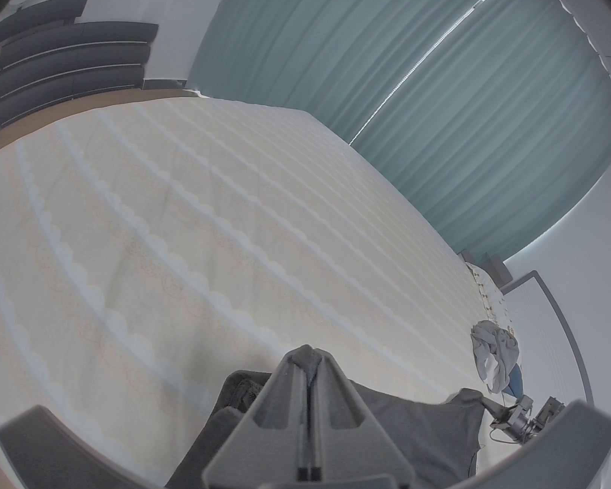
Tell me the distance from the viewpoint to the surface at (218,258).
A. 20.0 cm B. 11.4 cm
A. 20.0 cm

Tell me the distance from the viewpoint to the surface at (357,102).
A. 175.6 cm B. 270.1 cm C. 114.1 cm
C. 114.1 cm

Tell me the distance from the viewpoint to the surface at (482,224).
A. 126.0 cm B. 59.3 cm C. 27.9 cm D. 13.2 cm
A. 126.0 cm

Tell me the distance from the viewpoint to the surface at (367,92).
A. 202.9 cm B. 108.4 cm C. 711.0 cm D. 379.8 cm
B. 108.4 cm

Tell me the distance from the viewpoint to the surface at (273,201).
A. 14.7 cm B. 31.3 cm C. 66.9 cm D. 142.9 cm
B. 31.3 cm

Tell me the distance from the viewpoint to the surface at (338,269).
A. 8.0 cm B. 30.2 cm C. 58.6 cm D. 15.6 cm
B. 30.2 cm

